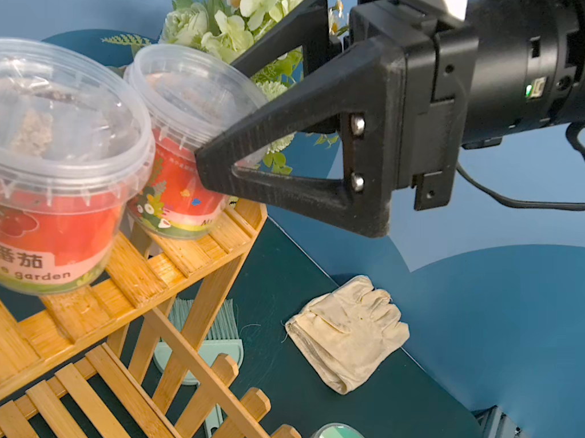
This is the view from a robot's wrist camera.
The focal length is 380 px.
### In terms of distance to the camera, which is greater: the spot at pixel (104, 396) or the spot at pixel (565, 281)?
The spot at pixel (565, 281)

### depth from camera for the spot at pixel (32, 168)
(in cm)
About 10.7 centimetres

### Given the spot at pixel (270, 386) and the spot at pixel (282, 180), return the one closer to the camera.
The spot at pixel (282, 180)

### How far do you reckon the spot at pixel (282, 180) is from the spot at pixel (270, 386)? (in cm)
About 38.2 centimetres

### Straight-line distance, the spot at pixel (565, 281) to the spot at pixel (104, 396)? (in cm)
About 60.6 centimetres

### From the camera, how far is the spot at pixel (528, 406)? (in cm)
About 63.3 centimetres

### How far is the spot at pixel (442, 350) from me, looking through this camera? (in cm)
About 67.3 centimetres

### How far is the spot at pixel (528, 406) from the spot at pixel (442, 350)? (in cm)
About 14.5 centimetres

